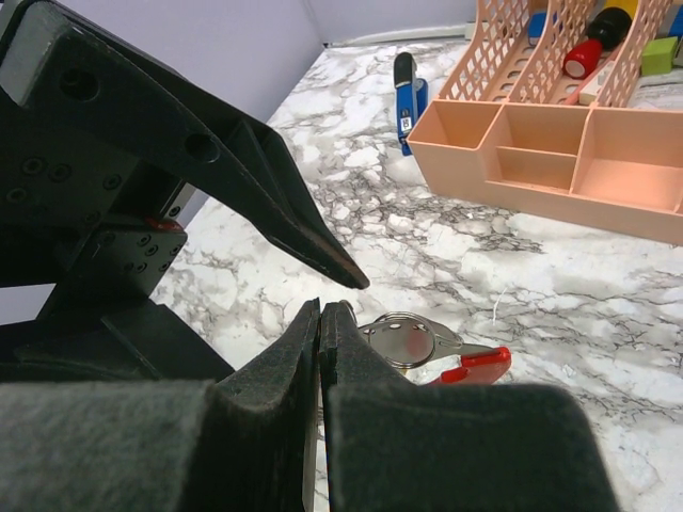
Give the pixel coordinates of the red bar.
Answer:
[481,366]

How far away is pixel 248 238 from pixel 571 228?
42.3 cm

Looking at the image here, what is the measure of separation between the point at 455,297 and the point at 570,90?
0.959 feet

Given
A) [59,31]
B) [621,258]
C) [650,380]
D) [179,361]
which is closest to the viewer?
[59,31]

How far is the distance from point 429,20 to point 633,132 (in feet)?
1.533

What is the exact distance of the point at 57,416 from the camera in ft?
0.106

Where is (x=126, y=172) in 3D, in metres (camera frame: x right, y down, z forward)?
(-0.072, -0.029, 0.139)

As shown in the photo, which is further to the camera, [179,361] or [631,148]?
[631,148]

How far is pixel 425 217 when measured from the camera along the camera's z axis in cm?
49.4

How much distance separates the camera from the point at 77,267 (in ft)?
0.499

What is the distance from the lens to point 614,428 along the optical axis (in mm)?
309

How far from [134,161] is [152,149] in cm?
3.4

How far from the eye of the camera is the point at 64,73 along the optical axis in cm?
9.0

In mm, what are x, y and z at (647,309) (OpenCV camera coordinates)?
(249, 43, 340)

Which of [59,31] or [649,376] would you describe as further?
[649,376]

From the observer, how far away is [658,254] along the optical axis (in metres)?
0.357

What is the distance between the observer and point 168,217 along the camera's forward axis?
183 millimetres

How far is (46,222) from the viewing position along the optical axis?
12.8 centimetres

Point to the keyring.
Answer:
(410, 344)
